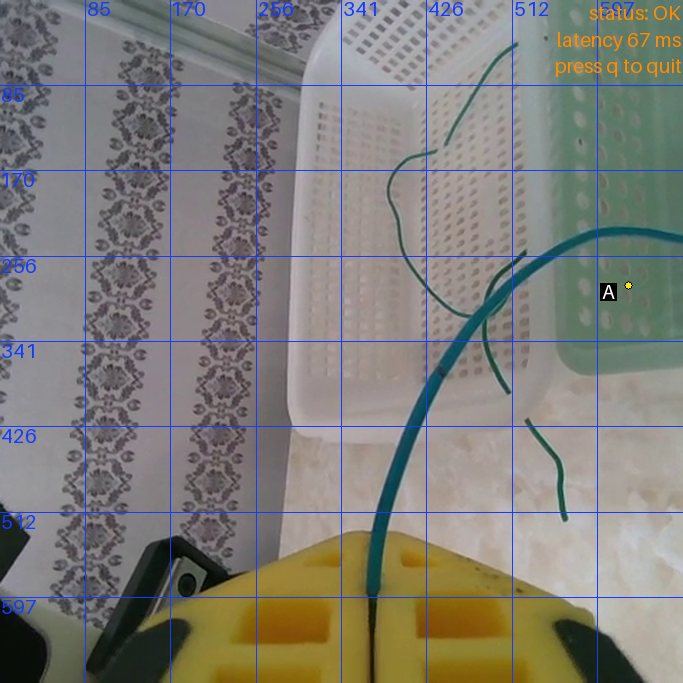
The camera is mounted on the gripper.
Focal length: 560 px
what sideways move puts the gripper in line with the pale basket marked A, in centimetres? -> right: 13.1 centimetres
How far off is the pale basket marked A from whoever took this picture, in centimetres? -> 28.4 centimetres
